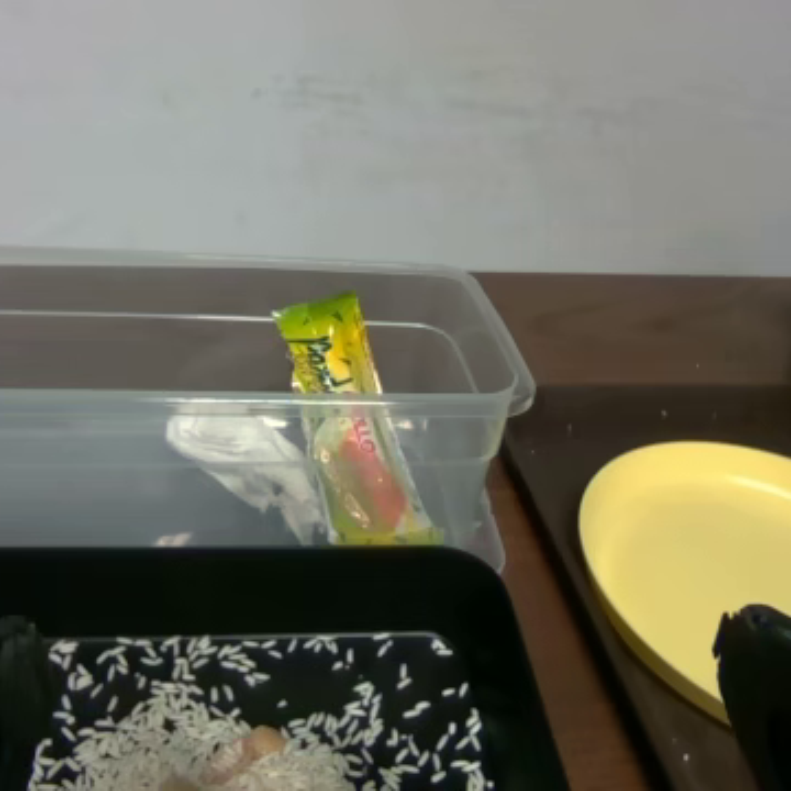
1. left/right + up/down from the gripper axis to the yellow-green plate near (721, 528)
176 millimeters right and 149 millimeters down
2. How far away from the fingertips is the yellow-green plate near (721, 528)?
324 millimeters
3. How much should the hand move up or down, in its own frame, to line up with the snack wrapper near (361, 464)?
73 millimeters down
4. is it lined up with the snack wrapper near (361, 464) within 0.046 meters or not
no
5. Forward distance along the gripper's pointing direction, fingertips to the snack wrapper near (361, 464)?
166 millimeters
